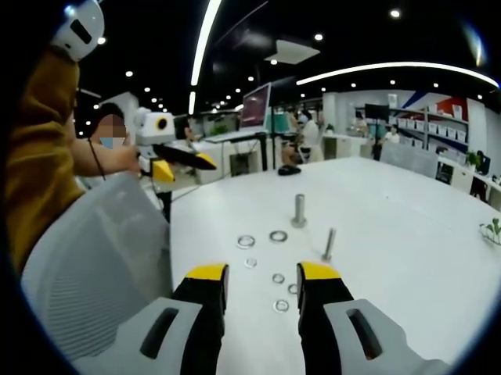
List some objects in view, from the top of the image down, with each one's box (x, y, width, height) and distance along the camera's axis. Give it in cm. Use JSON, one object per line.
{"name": "computer monitor", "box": [240, 83, 32, 48], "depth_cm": 81.8}
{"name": "black computer mouse", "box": [278, 166, 23, 10], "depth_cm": 65.5}
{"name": "metal bolt", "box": [291, 194, 16, 34], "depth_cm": 32.6}
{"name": "metal bolt", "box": [322, 228, 14, 34], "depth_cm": 22.9}
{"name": "metal washer", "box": [269, 230, 19, 13], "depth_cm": 30.7}
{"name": "metal washer", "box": [237, 235, 18, 14], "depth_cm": 29.9}
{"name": "metal washer", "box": [273, 299, 16, 13], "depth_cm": 16.9}

